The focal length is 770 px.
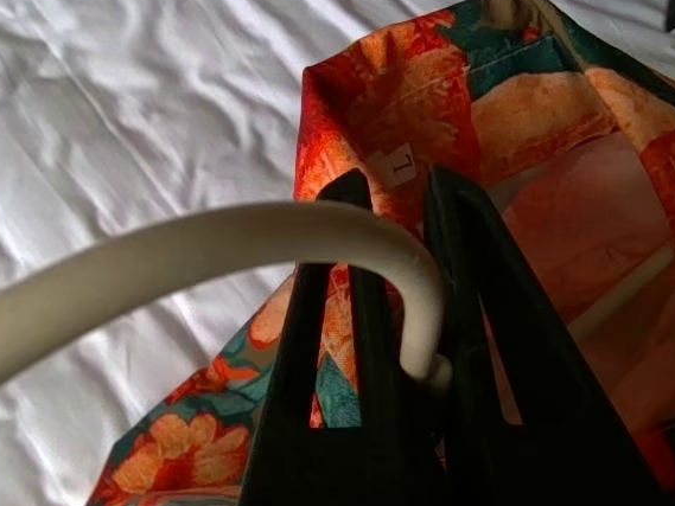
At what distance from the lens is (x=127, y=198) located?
1.809 feet

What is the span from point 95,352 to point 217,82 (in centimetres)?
22.8

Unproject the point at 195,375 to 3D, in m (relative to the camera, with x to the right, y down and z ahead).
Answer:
(-0.096, 0.082, 0.515)

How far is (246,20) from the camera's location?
24.35 inches

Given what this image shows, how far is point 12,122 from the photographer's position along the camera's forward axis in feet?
1.821

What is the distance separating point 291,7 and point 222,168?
15.8 centimetres

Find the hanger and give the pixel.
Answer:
[68,296]

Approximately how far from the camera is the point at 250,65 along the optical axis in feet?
1.993

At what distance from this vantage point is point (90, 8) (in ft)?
1.966

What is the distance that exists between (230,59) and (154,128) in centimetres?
8.5

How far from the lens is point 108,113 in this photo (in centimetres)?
57.4

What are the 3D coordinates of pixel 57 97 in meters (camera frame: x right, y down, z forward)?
(-0.210, -0.116, 0.569)

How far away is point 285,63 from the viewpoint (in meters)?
0.612

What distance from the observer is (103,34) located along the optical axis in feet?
1.949
